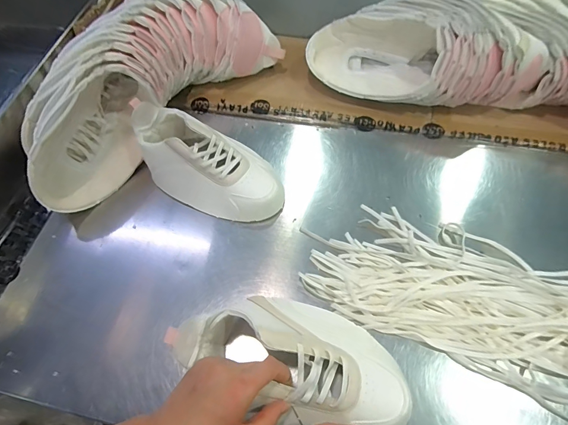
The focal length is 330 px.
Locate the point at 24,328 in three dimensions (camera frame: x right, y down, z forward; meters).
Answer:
(-0.338, 0.151, 0.410)

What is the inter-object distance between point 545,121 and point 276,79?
17.90 inches

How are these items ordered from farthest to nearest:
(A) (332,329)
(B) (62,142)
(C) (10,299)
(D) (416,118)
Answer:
(D) (416,118) > (B) (62,142) > (C) (10,299) > (A) (332,329)

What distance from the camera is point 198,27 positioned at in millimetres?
556

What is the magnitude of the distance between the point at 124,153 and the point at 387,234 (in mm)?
422

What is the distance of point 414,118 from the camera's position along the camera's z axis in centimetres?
57.8

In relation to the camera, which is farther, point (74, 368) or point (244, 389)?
point (74, 368)

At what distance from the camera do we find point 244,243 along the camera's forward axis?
47.0 cm

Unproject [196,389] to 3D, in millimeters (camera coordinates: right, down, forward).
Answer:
(-76, 155, 280)

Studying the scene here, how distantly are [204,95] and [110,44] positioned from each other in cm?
17.1

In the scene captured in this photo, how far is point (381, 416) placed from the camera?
0.329 m

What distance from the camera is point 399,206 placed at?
0.492 meters

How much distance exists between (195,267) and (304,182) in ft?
0.682

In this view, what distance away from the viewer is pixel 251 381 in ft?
0.907

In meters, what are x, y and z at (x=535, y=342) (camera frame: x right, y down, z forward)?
(0.281, 0.146, 0.380)

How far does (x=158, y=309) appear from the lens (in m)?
0.435

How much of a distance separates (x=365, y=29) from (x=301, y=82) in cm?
13.6

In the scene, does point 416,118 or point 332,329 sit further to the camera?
point 416,118

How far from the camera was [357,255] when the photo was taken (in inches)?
17.78

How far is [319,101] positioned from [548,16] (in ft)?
1.124

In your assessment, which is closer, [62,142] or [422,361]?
[422,361]

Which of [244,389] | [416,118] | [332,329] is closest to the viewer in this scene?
[244,389]

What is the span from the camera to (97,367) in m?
0.404
